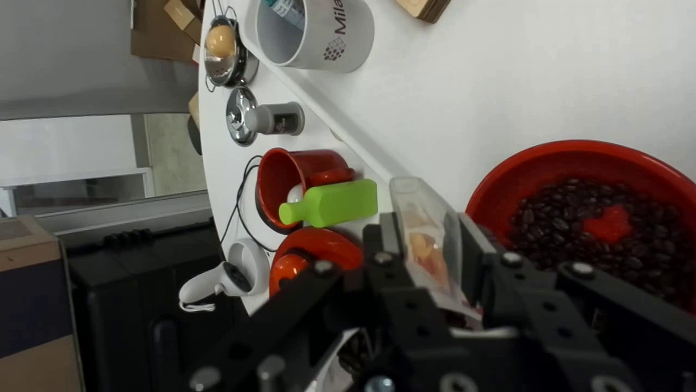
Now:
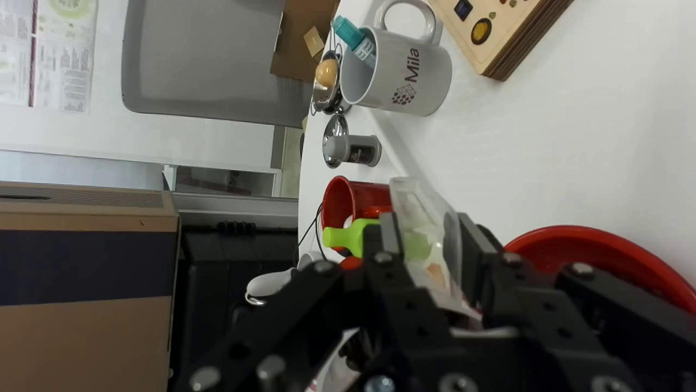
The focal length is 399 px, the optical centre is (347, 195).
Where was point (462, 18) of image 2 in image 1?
out of view
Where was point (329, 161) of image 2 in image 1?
[239, 139]
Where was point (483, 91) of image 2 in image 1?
[413, 35]
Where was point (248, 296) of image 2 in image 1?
[183, 304]
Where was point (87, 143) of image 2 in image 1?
out of view
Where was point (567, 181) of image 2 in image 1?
[516, 107]
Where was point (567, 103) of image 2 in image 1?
[504, 35]
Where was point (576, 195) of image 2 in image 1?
[527, 119]
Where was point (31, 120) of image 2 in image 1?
out of view
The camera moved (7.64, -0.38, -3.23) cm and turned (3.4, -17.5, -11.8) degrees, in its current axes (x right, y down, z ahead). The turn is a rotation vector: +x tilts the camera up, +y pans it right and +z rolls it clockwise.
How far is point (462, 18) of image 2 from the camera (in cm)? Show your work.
In image 1: out of view, so can't triangulate
Depth ≈ 38.4 cm
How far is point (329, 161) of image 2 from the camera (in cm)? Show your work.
In image 1: (239, 139)
Lens distortion: small
With the camera's turn undone = (239, 139) rotated by (-3.4, 17.5, 11.8) degrees = (374, 157)
Disparity in x = 374 - 329 = 45 px
Pixels from centre = 374 - 347 = 27 px
Depth = (focal length * move right - pixels from centre * move ahead) / disparity = (399 * 7.64 - 27 * (-3.23)) / 45 = (3048.36 - (-87.21)) / 45 = 3135.57 / 45 = 69.7 cm
